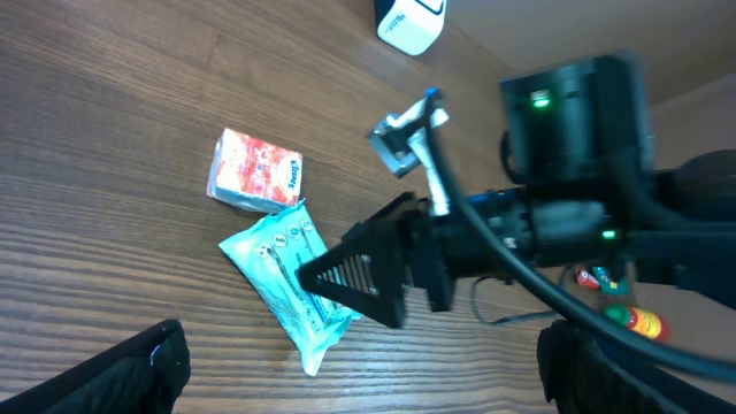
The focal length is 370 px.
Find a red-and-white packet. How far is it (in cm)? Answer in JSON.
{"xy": [254, 183], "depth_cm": 30.1}
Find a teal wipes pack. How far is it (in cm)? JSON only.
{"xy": [280, 243], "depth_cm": 29.6}
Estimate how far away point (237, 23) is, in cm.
37.7
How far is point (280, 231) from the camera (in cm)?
30.1
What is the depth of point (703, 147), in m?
0.765
